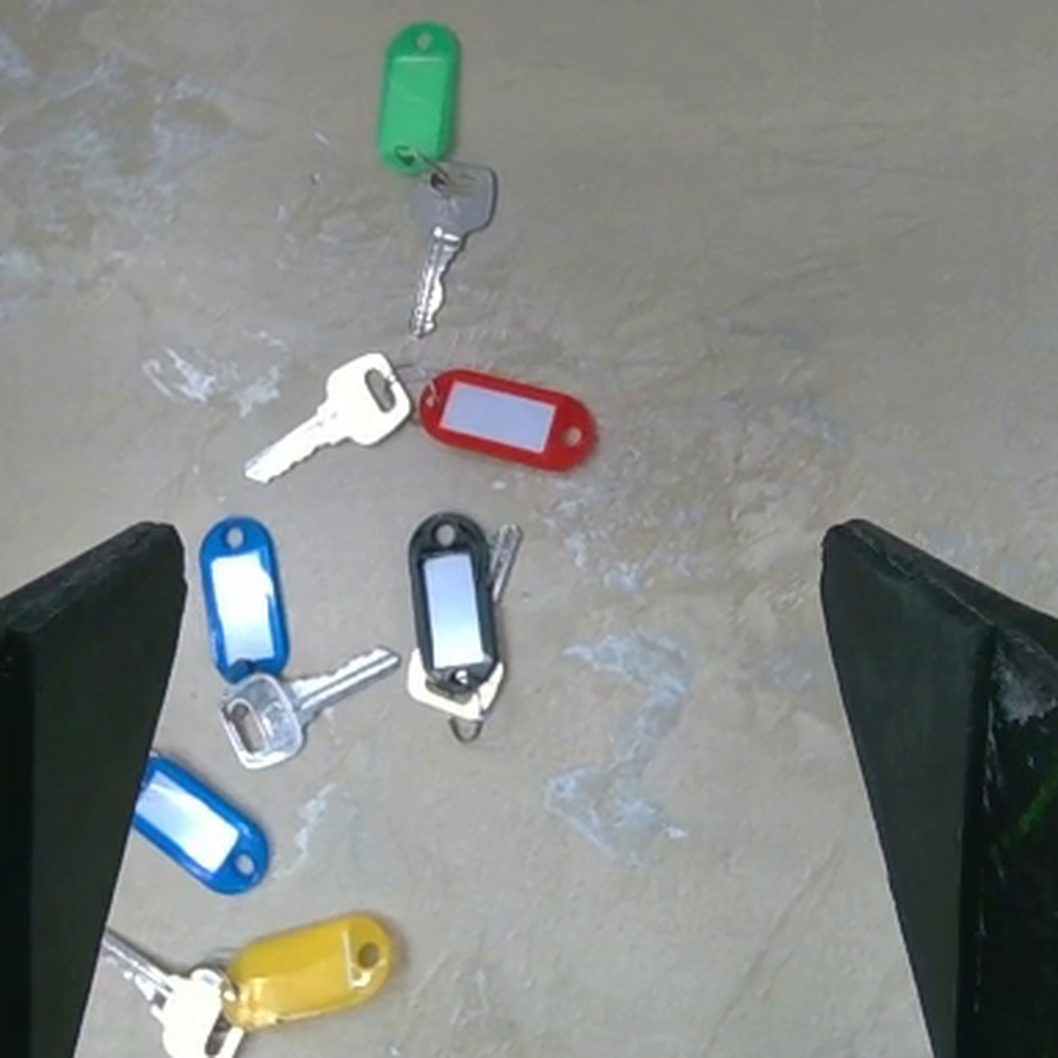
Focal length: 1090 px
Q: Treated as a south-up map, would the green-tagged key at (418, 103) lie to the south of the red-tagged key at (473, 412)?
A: Yes.
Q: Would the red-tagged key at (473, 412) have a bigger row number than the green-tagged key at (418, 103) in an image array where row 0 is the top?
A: Yes.
